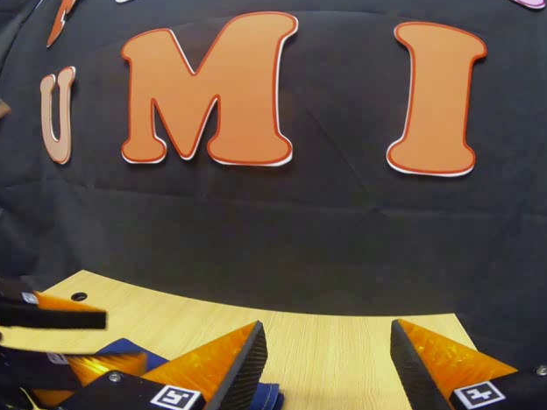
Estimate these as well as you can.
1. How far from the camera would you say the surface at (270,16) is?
14.8in
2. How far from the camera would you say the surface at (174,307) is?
27.2in
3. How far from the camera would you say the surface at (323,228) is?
20.8in
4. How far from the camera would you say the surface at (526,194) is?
15.7in
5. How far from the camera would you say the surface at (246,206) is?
21.3in
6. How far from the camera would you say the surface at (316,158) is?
18.6in
